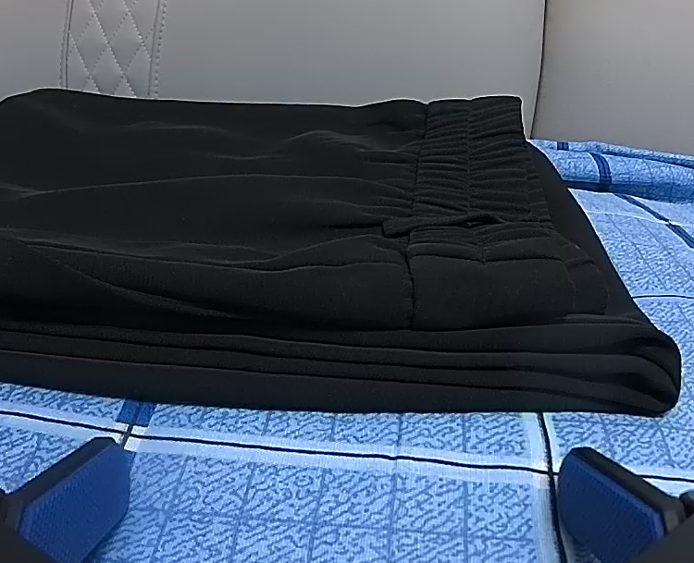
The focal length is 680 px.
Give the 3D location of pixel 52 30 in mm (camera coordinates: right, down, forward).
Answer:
(-248, -211, 519)

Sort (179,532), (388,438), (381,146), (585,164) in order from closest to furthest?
(179,532) < (388,438) < (381,146) < (585,164)

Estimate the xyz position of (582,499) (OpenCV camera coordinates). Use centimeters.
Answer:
(4.7, 4.3, 12.7)

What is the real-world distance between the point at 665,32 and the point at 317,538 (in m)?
0.491

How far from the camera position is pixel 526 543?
143 mm

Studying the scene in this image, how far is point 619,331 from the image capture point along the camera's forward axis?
0.185 meters

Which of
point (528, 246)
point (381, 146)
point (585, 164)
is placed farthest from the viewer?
point (585, 164)

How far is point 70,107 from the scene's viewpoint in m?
0.364

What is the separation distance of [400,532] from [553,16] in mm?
472

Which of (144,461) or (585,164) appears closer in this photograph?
(144,461)

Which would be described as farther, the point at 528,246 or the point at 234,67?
the point at 234,67

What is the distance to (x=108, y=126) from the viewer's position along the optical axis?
343 mm

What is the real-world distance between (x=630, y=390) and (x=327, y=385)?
85 mm

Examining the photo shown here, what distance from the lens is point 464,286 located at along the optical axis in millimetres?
187

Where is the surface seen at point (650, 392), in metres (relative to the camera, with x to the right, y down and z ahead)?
(0.086, 0.031, 0.182)

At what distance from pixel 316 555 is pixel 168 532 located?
0.032m

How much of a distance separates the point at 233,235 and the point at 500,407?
0.108 meters

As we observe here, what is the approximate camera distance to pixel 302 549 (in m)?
0.140

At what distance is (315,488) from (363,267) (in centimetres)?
6.4

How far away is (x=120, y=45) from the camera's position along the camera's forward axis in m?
0.513

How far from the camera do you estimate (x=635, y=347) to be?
18.5cm

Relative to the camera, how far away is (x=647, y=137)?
49.1 centimetres

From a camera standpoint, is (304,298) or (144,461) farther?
(304,298)
